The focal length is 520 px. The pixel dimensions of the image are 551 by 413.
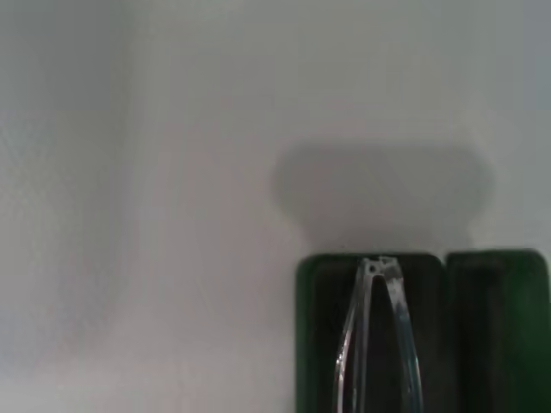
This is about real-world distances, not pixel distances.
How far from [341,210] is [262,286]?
1.88 inches

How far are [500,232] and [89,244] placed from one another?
184 millimetres

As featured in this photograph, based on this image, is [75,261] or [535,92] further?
[535,92]

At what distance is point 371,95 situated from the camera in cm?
23.8

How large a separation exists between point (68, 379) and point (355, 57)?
0.18m

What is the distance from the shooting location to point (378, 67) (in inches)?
9.47

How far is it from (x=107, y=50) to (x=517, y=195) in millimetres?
197

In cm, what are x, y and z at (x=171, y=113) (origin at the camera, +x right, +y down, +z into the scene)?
(-4.5, -3.9, 21.3)

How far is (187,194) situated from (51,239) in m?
0.05

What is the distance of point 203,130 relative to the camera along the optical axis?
0.707 feet

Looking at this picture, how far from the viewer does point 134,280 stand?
0.21 m

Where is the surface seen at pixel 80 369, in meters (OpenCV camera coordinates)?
(-0.076, 0.061, 0.198)

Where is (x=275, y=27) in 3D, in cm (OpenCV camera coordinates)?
(-0.3, -7.9, 22.9)

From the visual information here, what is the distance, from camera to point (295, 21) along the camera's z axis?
0.23 metres

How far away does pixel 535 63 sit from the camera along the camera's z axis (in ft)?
0.87

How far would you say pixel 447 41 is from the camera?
25.2cm

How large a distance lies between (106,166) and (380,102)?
12.3 cm

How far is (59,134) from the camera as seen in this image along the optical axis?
201 millimetres

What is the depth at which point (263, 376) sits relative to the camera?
21.5 cm
